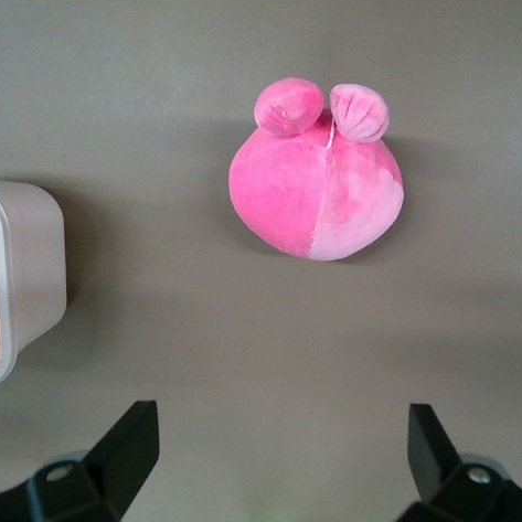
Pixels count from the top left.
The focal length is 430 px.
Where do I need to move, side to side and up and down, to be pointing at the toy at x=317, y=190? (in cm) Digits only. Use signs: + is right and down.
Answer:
1.4, -9.5
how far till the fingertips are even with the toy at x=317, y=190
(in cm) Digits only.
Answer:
24.0
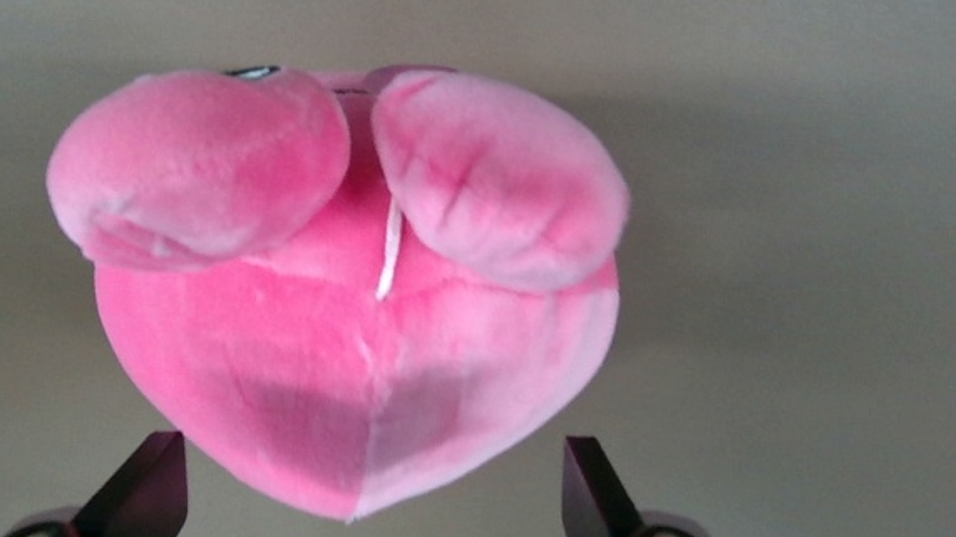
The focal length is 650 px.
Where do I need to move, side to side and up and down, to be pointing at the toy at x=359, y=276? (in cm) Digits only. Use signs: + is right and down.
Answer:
-0.5, -4.6
